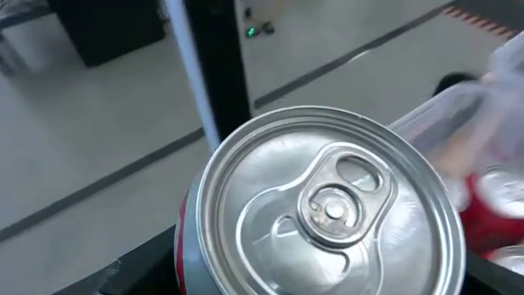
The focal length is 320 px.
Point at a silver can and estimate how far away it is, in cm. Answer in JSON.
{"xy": [322, 260], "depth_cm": 6.8}
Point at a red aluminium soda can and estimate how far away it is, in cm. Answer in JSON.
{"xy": [514, 194], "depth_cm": 25.7}
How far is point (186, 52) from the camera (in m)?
0.754
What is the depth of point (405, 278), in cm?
7.1
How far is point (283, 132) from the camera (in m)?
0.083
